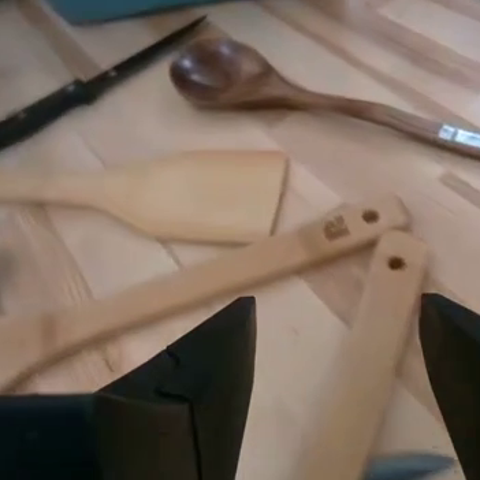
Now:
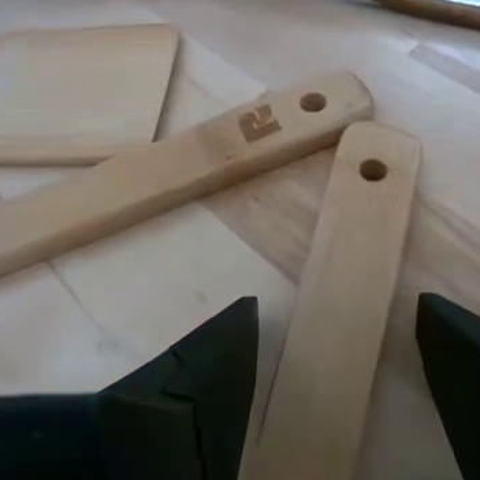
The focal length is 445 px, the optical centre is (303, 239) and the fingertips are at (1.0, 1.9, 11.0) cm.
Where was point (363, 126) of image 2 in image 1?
[392, 234]
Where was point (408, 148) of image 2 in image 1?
[418, 249]
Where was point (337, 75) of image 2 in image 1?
[387, 197]
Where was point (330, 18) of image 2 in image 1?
[386, 146]
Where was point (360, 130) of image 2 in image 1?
[390, 237]
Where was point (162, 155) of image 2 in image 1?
[275, 245]
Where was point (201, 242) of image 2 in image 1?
[297, 300]
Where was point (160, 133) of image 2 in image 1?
[274, 229]
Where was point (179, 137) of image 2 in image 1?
[287, 234]
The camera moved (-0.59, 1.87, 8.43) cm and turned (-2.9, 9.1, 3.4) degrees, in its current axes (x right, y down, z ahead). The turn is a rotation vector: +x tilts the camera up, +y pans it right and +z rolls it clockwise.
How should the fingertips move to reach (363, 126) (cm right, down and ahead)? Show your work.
Match in image 1: (392, 234)
Lens distortion: small
Corrected for the turn = (392, 234) rotated by (2.9, -9.1, -3.4) degrees = (319, 209)
Parallax in y = 209 - 126 = 83 px
Pixels from centre = 209 - 239 = -30 px
Depth = (focal length * move down - pixels from centre * move ahead) / parallax = (445 * 1.87 - (-30) * 8.43) / 83 = (832.15 - (-252.9)) / 83 = 1085.05 / 83 = 13.1 cm
Right of the camera = (x - centre x) * depth / focal length = (363 - 303) * 13.1 / 445 = 1.8 cm
Down from the camera = (y - centre y) * depth / focal length = (126 - 239) * 13.1 / 445 = -3.3 cm
From the fingertips = (right, down, depth) - fingertips = (1.8, -3.3, 13.1) - (1.0, 1.9, 11.0) = (0.8, -5.2, 2.1) cm
Between the fingers? no
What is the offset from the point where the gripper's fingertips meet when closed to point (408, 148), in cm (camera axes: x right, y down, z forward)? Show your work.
Match in image 1: (418, 249)
Lens distortion: small
Corrected for the turn = (418, 249) rotated by (2.9, -9.1, -3.4) degrees = (345, 222)
Parallax in y = 222 - 148 = 74 px
Pixels from centre = 222 - 239 = -17 px
Depth = (focal length * move down - pixels from centre * move ahead) / parallax = (445 * 1.87 - (-17) * 8.43) / 74 = (832.15 - (-143.31)) / 74 = 975.46 / 74 = 13.2 cm
Right of the camera = (x - centre x) * depth / focal length = (408 - 303) * 13.2 / 445 = 3.1 cm
Down from the camera = (y - centre y) * depth / focal length = (148 - 239) * 13.2 / 445 = -2.7 cm
From the fingertips = (right, down, depth) - fingertips = (3.1, -2.7, 13.2) - (1.0, 1.9, 11.0) = (2.1, -4.6, 2.2) cm
Between the fingers? no
